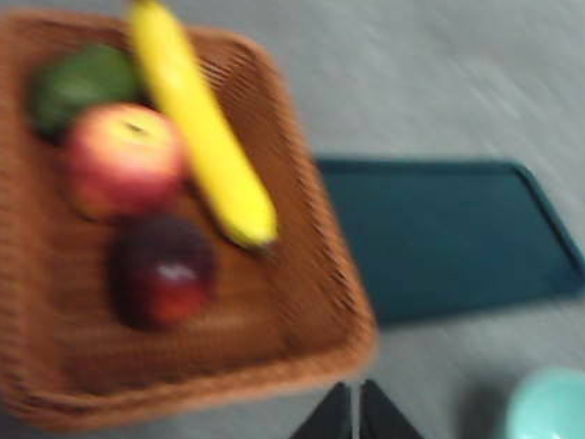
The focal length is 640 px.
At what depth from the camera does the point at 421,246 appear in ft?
1.684

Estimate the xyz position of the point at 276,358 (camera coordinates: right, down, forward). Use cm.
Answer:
(-1.0, 8.7, 40.1)

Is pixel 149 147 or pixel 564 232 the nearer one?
pixel 149 147

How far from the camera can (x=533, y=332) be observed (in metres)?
0.500

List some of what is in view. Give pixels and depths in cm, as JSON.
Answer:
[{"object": "long yellow banana", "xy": [198, 118], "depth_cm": 44.1}, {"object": "brown woven wicker basket", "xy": [303, 331], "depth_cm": 40.1}, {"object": "red-orange apple-like fruit", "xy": [123, 158], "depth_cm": 38.1}]

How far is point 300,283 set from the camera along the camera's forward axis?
0.410 meters

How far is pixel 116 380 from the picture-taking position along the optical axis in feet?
1.202

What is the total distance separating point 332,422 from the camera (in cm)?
10.1

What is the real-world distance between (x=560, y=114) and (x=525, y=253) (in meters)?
0.260

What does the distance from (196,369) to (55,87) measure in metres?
0.196

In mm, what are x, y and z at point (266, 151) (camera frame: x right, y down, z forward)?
(-18, -49, 468)

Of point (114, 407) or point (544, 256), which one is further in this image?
point (544, 256)

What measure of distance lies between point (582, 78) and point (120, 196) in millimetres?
655

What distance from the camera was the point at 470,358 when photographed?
464 mm

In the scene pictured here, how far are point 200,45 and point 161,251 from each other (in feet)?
0.664

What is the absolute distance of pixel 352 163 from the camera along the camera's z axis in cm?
54.7

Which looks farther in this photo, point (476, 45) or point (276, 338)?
point (476, 45)

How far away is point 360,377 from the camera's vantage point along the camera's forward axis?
424mm
